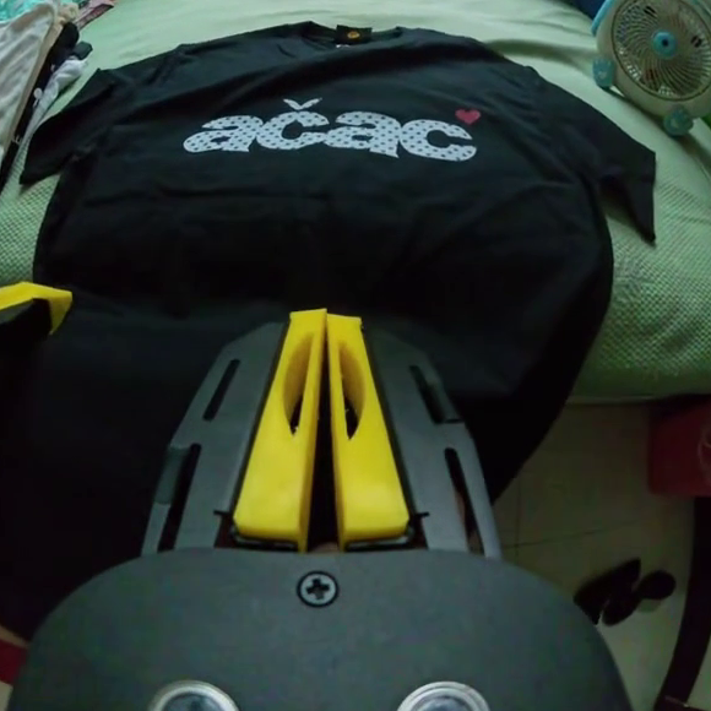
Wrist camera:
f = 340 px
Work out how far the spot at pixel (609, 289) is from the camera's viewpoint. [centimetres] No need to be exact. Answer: Approx. 26 centimetres.
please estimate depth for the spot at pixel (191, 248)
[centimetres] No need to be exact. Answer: Approx. 25 centimetres.
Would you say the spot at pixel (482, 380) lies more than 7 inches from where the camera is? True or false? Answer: True.
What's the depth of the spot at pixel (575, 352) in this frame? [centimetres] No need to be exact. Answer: Approx. 26 centimetres.
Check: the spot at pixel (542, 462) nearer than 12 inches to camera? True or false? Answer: False.
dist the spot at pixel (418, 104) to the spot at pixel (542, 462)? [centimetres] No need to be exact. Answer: Approx. 74 centimetres.
